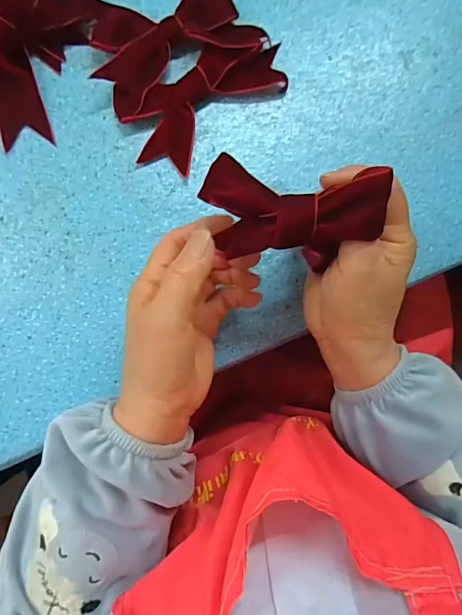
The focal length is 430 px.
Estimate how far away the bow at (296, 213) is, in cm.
25.1
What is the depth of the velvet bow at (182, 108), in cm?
33.9
